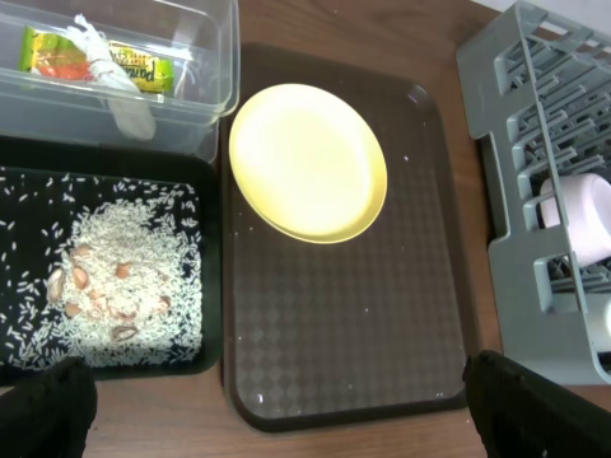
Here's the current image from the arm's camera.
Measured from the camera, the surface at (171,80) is 40.1 cm away.
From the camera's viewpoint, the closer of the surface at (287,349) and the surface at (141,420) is the surface at (141,420).
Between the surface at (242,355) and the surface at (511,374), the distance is 31.6 cm.
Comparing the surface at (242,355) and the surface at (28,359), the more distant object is the surface at (242,355).
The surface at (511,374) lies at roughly 8.3 cm from the camera.
